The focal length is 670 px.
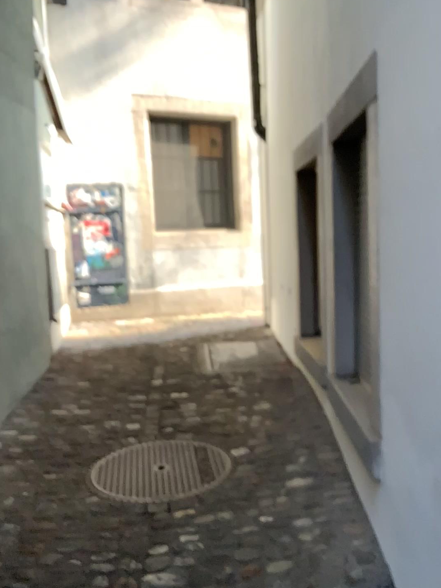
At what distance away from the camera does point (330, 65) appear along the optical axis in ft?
9.99

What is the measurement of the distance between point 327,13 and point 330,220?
3.16 ft

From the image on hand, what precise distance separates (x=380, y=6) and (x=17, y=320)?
3063 mm

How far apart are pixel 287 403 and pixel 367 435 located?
5.44ft

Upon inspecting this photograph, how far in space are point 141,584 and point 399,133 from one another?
167cm

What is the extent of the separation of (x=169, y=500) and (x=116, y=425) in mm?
1047

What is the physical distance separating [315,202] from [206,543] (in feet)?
7.33

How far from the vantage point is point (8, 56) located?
4533 mm

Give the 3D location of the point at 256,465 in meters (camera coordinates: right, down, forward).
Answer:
(0.17, 0.83, 3.16)

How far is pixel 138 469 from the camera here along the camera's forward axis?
10.6ft

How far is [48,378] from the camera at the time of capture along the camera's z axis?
475 cm

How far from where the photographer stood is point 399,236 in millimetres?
1904

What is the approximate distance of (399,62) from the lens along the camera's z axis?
186 cm

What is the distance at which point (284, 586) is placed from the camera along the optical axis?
215cm

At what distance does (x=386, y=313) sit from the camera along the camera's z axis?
82.6 inches

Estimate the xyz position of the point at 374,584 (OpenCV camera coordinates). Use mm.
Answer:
(498, 941, 2101)

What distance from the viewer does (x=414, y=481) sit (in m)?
1.81

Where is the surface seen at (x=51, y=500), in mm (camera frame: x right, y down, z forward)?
(-744, 907, 2917)
